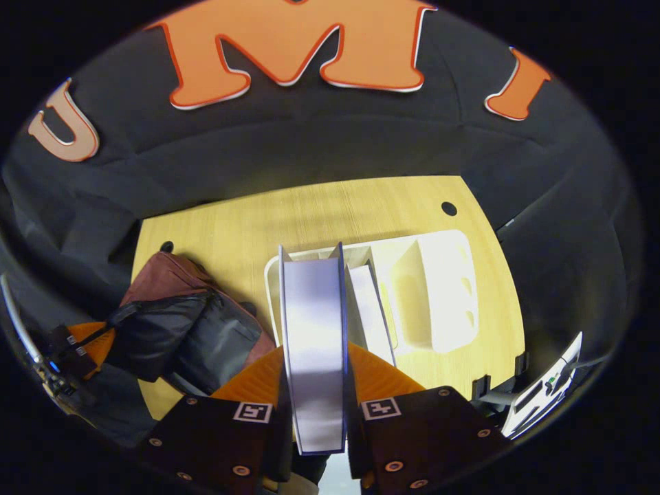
**Question:** the camera and the bookshelf near column 438, row 289 less than 0.44m apart?
A. Yes
B. No
**Answer:** A

**Question:** From this vantage point, how far off is the book near column 313, row 343?
A. 0.056m
B. 0.111m
**Answer:** B

**Question:** What distance separates the spot at column 206, row 188 from the camera?
A. 0.712m
B. 1.083m
C. 1.647m
D. 0.468m
**Answer:** D

**Question:** I want to know how far the book near column 313, row 343 is from the bookshelf near column 438, row 289.
A. 0.607m
B. 0.300m
**Answer:** B

**Question:** depth from camera for the spot at column 323, row 388
A. 0.053m
B. 0.102m
**Answer:** B

**Question:** What is the depth value of the spot at column 177, row 313?
A. 0.316m
B. 1.353m
C. 0.654m
D. 2.797m
**Answer:** A

